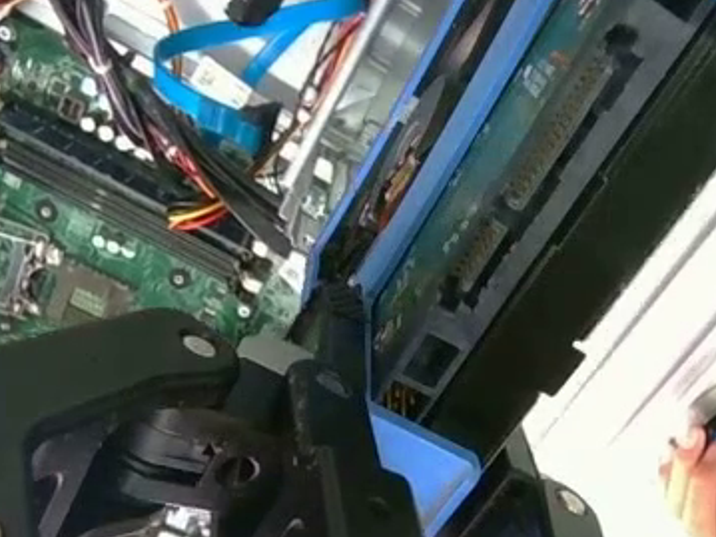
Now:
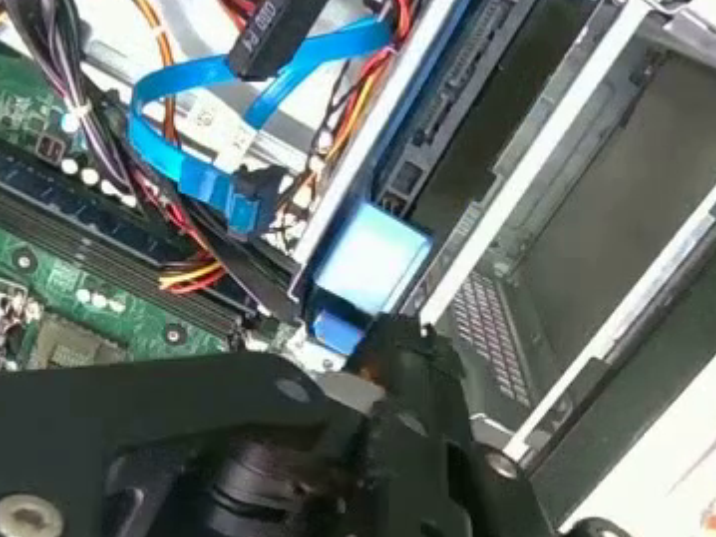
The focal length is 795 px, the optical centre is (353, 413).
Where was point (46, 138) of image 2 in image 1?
[68, 100]
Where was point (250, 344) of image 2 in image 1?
[246, 284]
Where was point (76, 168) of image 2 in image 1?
[94, 126]
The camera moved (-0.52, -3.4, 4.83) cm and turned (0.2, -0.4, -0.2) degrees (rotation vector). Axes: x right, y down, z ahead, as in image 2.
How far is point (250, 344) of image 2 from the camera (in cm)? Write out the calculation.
In image 1: (246, 284)
Lens distortion: small
Without the rotation = (246, 284) rotated by (-0.2, 0.4, 0.2) degrees = (252, 287)
Disparity in y = 287 - 344 = -57 px
Pixels from centre = 287 - 413 = -126 px
Depth = (focal length × move down - pixels from centre × move ahead) / disparity = (795 × (-3.4) - (-126) × 4.83) / (-57) = (-2703 - (-608.58)) / (-57) = -2094.42 / (-57) = 36.7 cm
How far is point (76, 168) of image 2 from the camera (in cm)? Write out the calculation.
In image 1: (94, 126)
Lens distortion: small
Without the rotation = (94, 126) rotated by (-0.2, 0.4, 0.2) degrees = (101, 129)
Disparity in y = 129 - 168 = -39 px
Pixels from centre = 129 - 413 = -284 px
Depth = (focal length × move down - pixels from centre × move ahead) / disparity = (795 × (-3.4) - (-284) × 4.83) / (-39) = (-2703 - (-1371.72)) / (-39) = -1331.28 / (-39) = 34.1 cm
